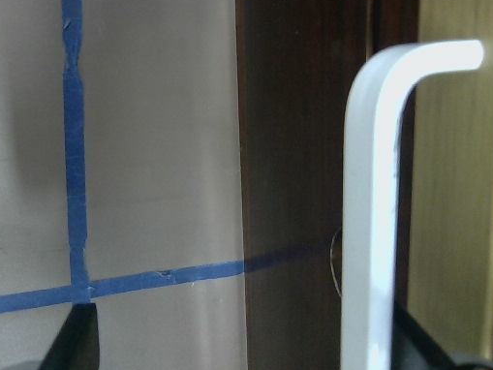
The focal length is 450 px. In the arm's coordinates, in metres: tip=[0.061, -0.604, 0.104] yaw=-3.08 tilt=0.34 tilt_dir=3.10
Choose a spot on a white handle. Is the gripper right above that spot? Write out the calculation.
White handle: at (372, 206)
Spot straight below the gripper: (155, 222)
Gap right in the picture ≈ 0.017 m
Gap up in the picture ≈ 0.049 m
Picture right, in the arm's axes = (cos(yaw), sin(yaw)) = (cos(-3.08), sin(-3.08)) = (-0.998, -0.062)
Picture up, in the arm's axes = (-sin(yaw), cos(yaw)) = (0.062, -0.998)
Move = gap right × picture right + gap up × picture up = 0.017 × (-0.998, -0.062) + 0.049 × (0.062, -0.998) = (-0.014, -0.050) m
New position = tip + move = (0.061, -0.604) + (-0.014, -0.050) = (0.047, -0.654) m
Length of the move = √((-0.014)² + (-0.050)²) = 0.052 m
Lined up (within 0.02 m)? 0.052 ≥ 0.02, so no
